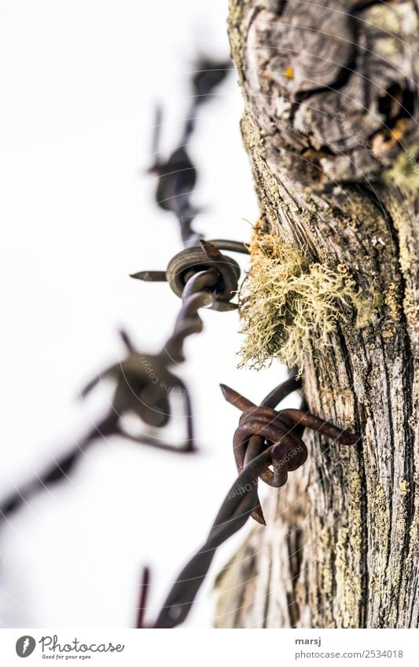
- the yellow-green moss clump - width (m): 0.031
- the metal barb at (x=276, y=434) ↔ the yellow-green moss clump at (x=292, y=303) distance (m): 0.035
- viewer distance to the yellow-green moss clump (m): 0.204
